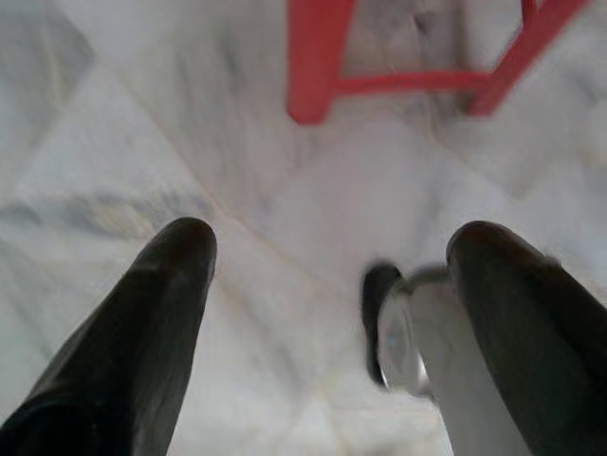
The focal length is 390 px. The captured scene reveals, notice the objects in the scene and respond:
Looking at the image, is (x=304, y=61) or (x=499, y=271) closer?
(x=499, y=271)

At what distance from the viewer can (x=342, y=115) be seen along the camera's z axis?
61.5cm

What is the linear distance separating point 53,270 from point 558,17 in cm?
77.7

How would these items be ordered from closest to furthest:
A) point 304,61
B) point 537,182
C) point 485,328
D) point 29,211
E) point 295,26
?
point 485,328 < point 295,26 < point 304,61 < point 537,182 < point 29,211

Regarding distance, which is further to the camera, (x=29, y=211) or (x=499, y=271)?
(x=29, y=211)

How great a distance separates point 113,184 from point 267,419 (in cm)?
46.4

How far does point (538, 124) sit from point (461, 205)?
17.8 centimetres

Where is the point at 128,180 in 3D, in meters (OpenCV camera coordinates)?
(-0.288, -0.077, 0.640)

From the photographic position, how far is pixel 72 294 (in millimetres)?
646

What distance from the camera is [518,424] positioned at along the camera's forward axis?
7.1cm

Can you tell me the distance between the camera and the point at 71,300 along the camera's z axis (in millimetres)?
646

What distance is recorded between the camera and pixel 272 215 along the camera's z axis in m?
0.62

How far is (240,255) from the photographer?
62.2cm

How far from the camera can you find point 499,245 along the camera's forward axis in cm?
8.5

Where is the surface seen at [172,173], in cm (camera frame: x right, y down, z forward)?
(-21.3, -8.9, 63.3)

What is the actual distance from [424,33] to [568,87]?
0.800ft

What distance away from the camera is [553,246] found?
1.948ft

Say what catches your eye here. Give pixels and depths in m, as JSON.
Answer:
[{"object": "pale marble floor", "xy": [143, 142], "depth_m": 0.638}]
